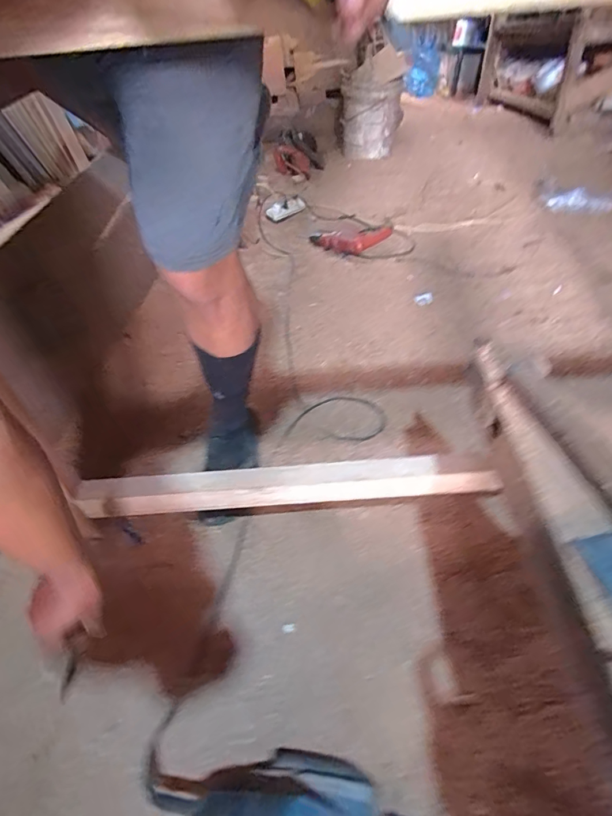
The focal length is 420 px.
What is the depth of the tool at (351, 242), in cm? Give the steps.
Opposite edges: (310, 242), (393, 231)
Real span parallel to the image plane ≈ 31.5 cm
Span in the image = √((393 − 310)² + (242 − 231)²) = 84 px
Depth = focal length × real span / span in the image = 420 × 31.5 / 84 = 157.5 cm
